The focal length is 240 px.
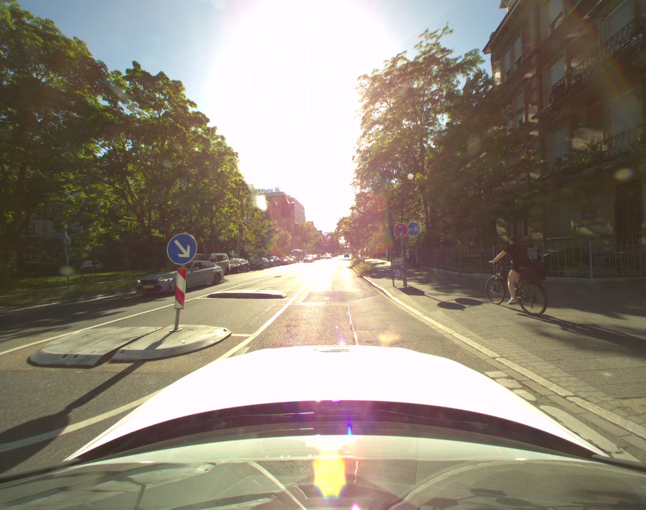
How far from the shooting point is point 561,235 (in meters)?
12.6

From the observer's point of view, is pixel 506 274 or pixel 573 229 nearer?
pixel 506 274

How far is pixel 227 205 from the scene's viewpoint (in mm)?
21918

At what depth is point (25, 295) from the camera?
10618 millimetres

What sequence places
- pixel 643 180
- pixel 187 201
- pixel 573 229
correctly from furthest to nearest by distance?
1. pixel 187 201
2. pixel 573 229
3. pixel 643 180

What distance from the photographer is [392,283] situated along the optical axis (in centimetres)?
1109

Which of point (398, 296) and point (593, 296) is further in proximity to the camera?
point (398, 296)

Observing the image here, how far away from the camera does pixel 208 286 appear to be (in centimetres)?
1274

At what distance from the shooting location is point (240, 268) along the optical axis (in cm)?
2458

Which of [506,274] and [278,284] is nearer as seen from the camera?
[506,274]

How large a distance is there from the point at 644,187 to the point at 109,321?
58.3ft

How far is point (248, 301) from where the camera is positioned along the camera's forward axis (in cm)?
818

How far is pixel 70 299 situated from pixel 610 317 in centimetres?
1812

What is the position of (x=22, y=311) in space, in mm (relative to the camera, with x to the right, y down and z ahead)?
(-10267, 1921, 8145)

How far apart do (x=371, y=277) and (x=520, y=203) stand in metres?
8.91

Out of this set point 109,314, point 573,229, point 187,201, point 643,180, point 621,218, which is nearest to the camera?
point 109,314

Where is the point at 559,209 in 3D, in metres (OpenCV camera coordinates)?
(12.39, -2.35, 12.91)

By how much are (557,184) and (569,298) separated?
8.35 metres

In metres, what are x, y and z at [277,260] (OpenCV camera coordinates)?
(-7.69, 0.99, 36.77)

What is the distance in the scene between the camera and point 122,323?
5.59 meters

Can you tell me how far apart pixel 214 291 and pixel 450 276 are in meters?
11.1

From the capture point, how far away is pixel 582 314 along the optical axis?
479 centimetres

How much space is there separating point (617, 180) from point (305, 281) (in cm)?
1431
